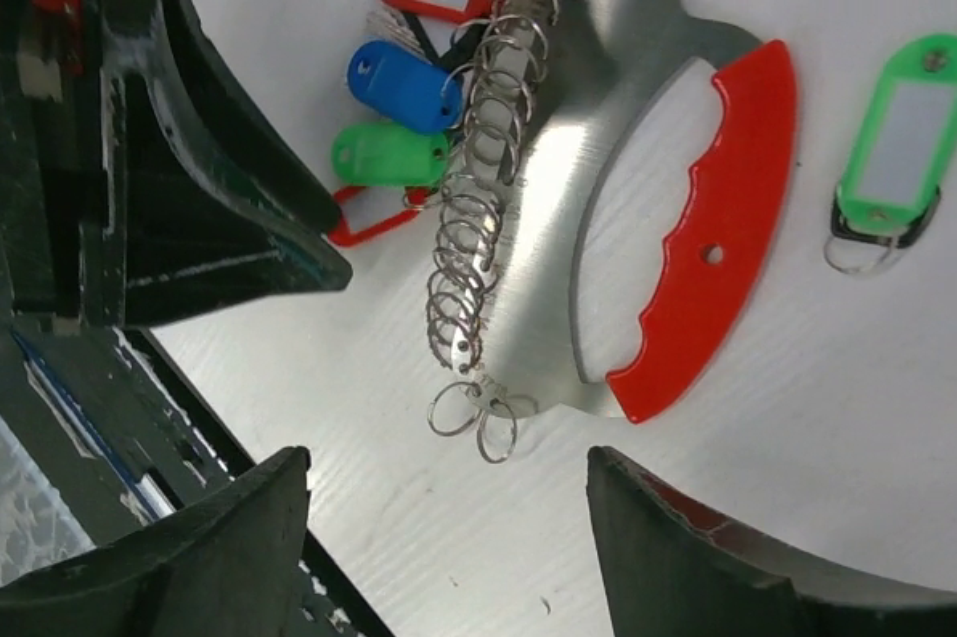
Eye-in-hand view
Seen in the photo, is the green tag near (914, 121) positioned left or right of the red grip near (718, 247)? right
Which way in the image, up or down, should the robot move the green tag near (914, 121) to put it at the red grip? down
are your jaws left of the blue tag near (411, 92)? No
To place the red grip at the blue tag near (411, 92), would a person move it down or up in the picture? up
